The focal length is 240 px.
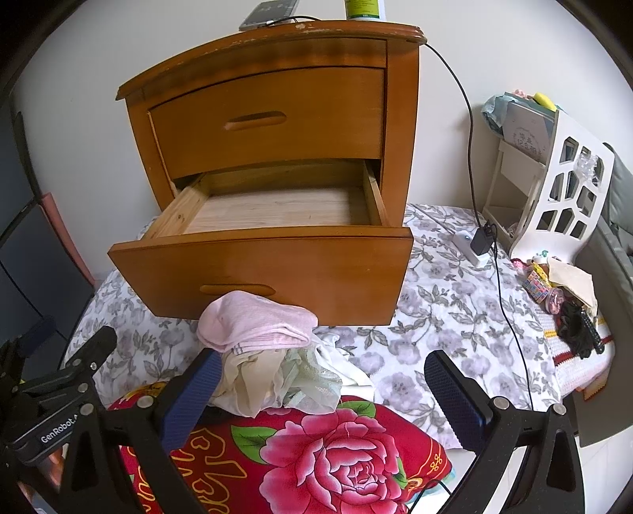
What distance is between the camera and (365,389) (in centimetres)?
28.0

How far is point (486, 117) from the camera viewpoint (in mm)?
472

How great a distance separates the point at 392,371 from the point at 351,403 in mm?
157

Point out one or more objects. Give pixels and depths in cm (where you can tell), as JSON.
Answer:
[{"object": "white rack", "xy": [554, 189]}, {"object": "red floral pillow", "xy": [317, 455], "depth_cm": 17.0}, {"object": "black cable", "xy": [471, 130]}]

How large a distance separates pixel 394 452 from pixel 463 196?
0.830 meters

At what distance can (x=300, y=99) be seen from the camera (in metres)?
0.274

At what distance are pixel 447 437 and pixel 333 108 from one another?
0.534 metres

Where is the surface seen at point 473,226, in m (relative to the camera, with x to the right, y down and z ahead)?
(0.486, -0.165, 0.651)

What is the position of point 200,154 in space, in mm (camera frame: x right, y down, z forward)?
(-201, -210, 334)

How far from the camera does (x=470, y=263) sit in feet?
1.785

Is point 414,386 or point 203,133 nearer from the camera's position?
point 203,133

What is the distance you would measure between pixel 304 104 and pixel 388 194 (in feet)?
0.647

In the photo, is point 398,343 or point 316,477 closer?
point 316,477

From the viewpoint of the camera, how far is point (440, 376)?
89 millimetres

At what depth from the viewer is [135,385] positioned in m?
0.364

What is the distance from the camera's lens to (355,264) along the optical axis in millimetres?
236

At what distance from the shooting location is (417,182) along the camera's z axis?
70.5cm

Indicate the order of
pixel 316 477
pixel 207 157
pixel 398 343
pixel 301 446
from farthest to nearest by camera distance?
pixel 398 343, pixel 207 157, pixel 301 446, pixel 316 477
